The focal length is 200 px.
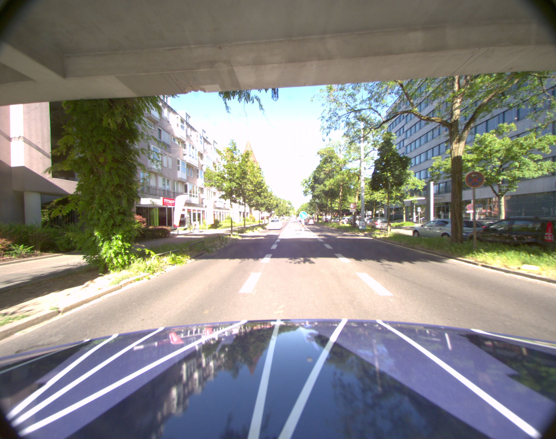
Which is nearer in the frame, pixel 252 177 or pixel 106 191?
pixel 106 191

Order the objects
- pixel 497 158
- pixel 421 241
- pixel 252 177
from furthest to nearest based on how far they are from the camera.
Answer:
pixel 497 158 > pixel 252 177 > pixel 421 241

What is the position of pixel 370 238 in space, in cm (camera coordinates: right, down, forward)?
(706, 128, 1505)

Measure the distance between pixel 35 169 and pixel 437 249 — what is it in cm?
1903

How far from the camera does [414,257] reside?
8234mm

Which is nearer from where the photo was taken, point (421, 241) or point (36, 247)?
point (36, 247)

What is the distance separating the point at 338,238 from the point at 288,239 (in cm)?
417

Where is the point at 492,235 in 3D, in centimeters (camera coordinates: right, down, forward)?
(916, 59, 838)

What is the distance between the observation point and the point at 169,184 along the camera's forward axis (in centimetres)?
2397

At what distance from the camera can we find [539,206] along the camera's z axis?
2250 centimetres

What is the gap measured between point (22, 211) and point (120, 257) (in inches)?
360

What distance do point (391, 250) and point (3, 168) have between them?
18.7 metres

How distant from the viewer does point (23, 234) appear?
304 inches

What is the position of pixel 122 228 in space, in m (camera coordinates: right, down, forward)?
(-4.50, 0.19, 5.62)

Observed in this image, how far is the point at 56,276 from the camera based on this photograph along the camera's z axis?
5.57 metres

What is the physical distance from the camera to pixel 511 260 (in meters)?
5.98

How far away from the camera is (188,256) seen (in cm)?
817

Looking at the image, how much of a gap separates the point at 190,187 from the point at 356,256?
25.5 metres

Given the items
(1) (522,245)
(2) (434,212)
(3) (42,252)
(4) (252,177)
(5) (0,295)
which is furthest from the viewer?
(2) (434,212)

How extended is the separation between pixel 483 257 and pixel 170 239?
16940mm

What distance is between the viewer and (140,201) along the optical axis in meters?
6.02

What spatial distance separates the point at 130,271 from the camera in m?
5.72

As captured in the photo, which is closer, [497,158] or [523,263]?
[523,263]
